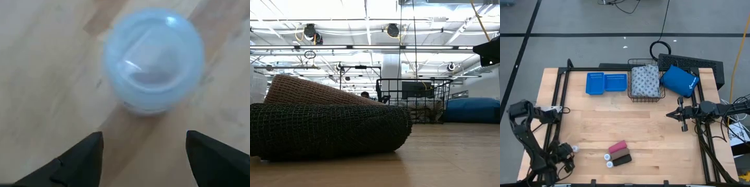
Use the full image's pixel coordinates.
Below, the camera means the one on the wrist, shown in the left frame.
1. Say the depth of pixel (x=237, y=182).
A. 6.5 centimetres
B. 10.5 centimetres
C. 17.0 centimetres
A. 6.5 centimetres
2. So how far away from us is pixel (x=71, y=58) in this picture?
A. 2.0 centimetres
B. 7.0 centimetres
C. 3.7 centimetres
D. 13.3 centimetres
D. 13.3 centimetres
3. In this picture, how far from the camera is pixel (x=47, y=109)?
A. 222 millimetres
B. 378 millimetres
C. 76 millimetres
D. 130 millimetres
D. 130 millimetres
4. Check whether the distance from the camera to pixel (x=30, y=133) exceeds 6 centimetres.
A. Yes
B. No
A. Yes
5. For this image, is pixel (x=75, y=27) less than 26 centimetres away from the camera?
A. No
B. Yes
B. Yes
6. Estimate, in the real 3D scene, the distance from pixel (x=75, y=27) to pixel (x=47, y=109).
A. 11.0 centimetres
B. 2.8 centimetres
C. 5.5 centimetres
C. 5.5 centimetres
